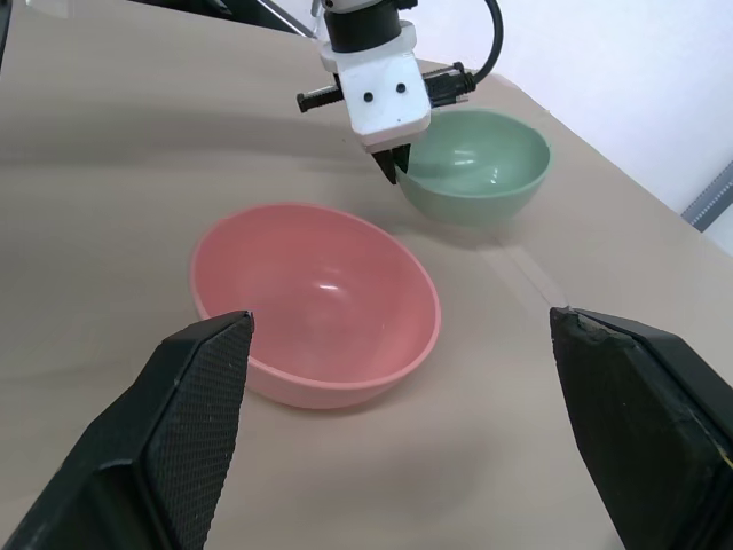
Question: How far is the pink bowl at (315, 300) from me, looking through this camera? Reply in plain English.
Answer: The camera is 29.8cm from the pink bowl at (315, 300).

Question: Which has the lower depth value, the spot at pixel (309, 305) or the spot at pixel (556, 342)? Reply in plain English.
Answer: I'd say the spot at pixel (556, 342).

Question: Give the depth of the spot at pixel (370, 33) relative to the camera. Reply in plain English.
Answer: It's 27.1cm away.

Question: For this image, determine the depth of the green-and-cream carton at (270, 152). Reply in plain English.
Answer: I can't see the green-and-cream carton here.

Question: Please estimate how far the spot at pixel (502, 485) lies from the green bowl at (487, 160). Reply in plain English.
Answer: My estimate is 30.1cm.

